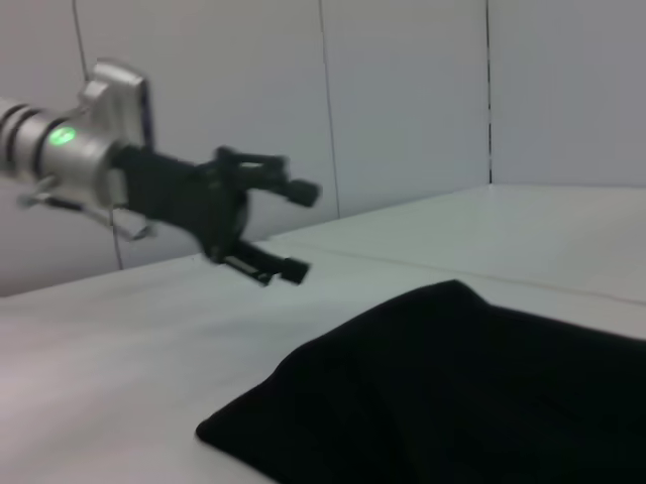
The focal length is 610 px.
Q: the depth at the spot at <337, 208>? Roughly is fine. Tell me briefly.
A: 1071 mm or so.
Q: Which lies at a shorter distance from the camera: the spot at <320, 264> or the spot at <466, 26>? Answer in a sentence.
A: Pretty sure it's the spot at <320, 264>.
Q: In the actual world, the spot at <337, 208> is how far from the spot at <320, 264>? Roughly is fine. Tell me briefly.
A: 340 mm
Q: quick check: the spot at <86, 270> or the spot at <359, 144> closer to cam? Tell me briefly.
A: Closer: the spot at <86, 270>
